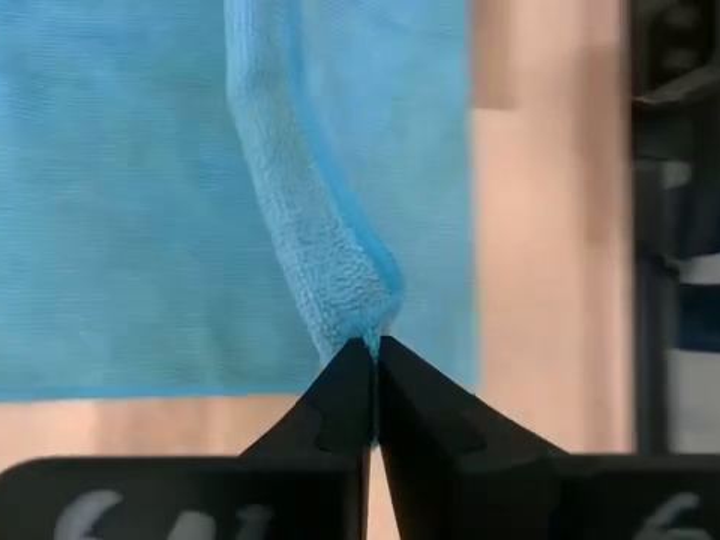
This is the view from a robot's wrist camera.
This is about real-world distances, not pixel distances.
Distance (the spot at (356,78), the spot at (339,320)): 144 millimetres
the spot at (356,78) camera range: 220 millimetres
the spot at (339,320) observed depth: 113 millimetres
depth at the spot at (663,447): 230 millimetres
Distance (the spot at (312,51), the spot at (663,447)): 240 millimetres
